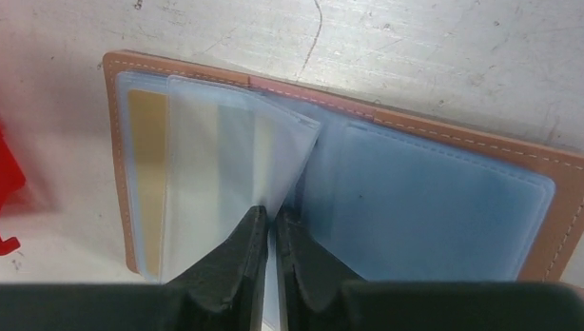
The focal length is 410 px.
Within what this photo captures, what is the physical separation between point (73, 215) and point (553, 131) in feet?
0.69

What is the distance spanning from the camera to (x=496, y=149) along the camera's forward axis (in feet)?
0.36

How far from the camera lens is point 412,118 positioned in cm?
11.7

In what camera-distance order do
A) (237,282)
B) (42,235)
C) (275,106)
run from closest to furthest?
(237,282) < (275,106) < (42,235)

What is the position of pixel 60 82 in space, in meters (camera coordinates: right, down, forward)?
(-0.099, -0.036, 0.172)

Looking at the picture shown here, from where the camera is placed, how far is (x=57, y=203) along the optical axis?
0.21 metres

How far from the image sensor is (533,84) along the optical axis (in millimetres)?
104

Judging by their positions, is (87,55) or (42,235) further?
(42,235)

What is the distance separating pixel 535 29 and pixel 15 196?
254 millimetres

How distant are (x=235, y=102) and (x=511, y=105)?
0.267ft

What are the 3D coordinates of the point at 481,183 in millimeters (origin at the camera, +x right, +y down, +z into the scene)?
(51, 5, 113)

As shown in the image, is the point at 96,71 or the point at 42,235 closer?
the point at 96,71

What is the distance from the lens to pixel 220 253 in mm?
97

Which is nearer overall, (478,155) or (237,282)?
(237,282)

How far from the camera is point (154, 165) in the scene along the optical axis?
165 mm

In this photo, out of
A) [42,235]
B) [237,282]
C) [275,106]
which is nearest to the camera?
[237,282]

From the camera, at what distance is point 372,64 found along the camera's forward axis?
0.387ft

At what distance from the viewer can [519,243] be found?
0.375ft

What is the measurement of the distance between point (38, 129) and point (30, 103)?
13 mm

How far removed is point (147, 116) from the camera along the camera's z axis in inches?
6.17

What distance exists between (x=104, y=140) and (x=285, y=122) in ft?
0.30

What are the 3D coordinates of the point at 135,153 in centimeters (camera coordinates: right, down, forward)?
(-6.4, -0.5, 16.7)
